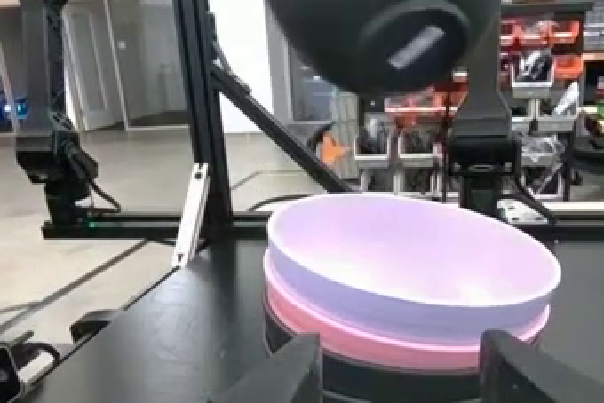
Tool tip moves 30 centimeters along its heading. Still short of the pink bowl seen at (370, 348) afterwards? no
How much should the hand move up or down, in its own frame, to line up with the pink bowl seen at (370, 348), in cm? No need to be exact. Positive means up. -7
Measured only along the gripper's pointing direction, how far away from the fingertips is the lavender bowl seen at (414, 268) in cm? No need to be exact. 24
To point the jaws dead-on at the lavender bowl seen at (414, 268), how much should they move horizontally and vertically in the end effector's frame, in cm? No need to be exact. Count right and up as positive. [3, -8]
